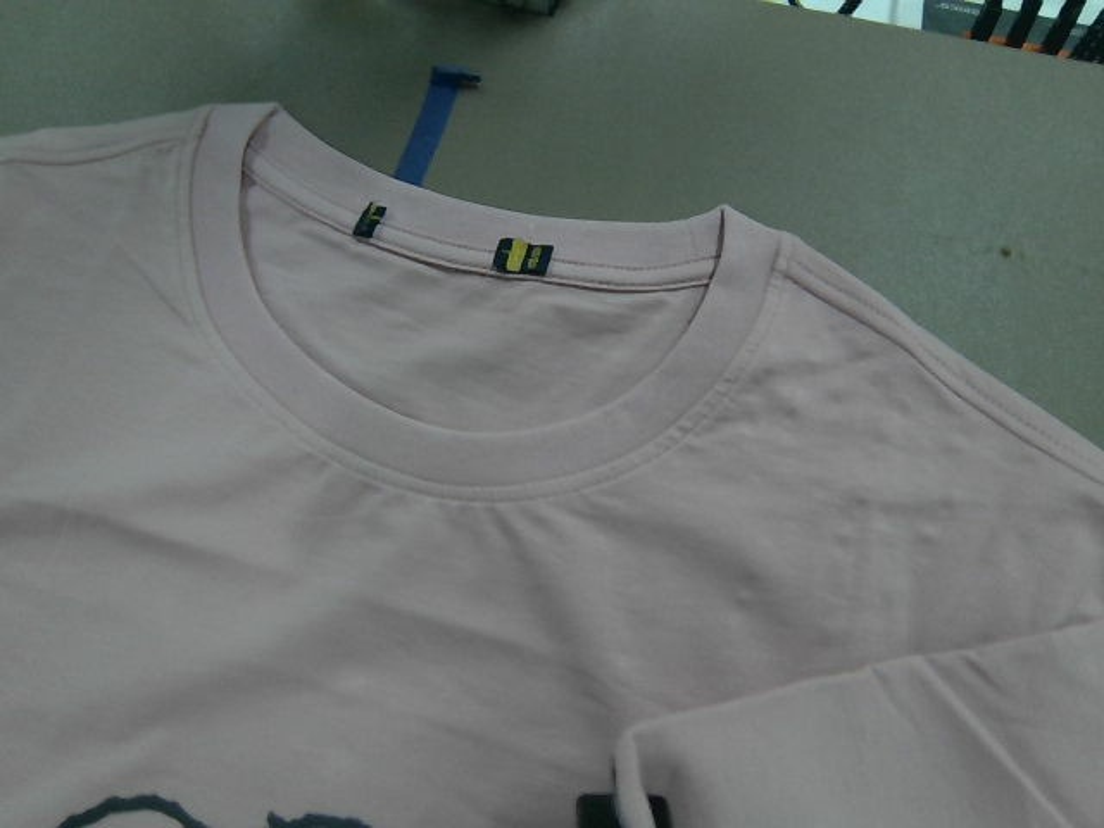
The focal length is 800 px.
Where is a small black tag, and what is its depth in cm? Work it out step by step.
Position in the image: (514, 257)
Opposite edges: (495, 252), (549, 263)
Size in the image = sqrt((549 - 495)^2 + (263 - 252)^2) = 55 px
Physical size: about 1.8 cm
Distance from the camera = focal length * physical size / size in the image = 800 * 1.8 / 55 = 26.2 cm
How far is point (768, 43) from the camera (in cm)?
27.4
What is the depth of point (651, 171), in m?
0.261
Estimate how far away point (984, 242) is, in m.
0.247
